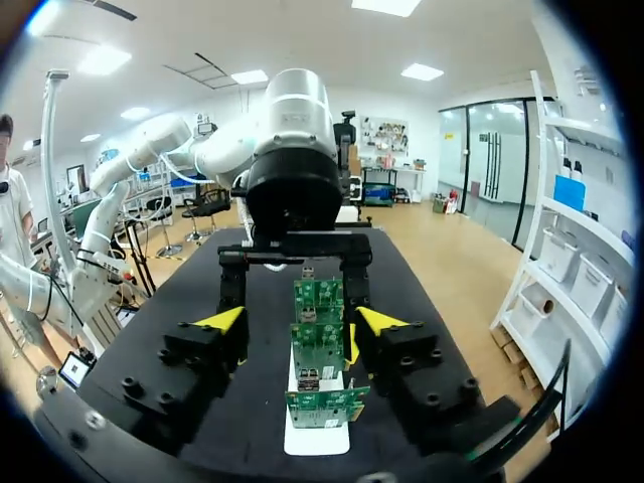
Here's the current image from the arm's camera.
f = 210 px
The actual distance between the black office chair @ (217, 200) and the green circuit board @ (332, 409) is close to 273 centimetres.
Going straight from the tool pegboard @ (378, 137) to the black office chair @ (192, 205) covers 365 centimetres.
